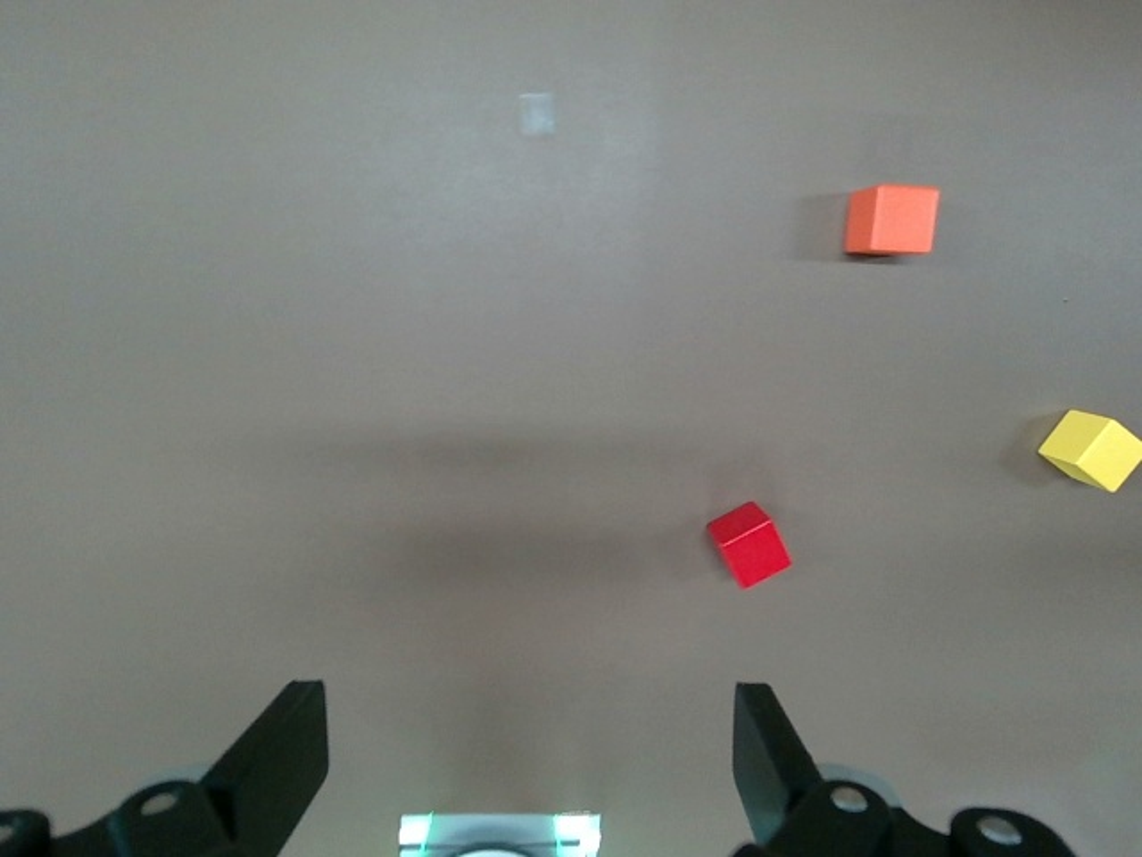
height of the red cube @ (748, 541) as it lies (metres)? It stands 0.046 m high.
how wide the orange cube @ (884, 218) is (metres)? Looks like 0.062 m.
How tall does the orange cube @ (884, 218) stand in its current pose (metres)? It's 0.047 m tall.
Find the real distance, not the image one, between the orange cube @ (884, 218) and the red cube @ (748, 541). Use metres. Approximately 0.277 m.
